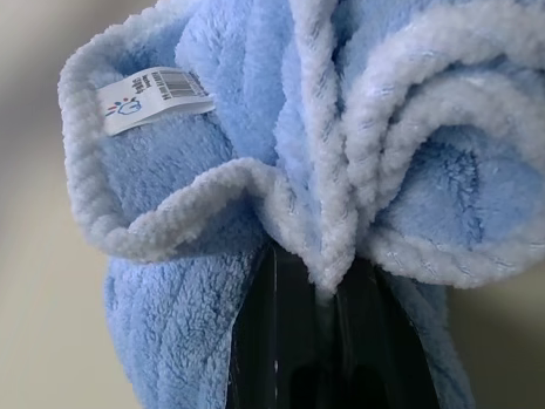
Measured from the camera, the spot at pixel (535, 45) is 7.8 cm away.
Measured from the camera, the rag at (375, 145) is 9.0 cm away.
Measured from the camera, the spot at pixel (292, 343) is 8.3 cm away.
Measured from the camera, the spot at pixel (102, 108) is 10.9 cm away.
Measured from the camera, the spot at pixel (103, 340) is 18.8 cm away.
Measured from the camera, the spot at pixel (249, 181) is 10.0 cm away.
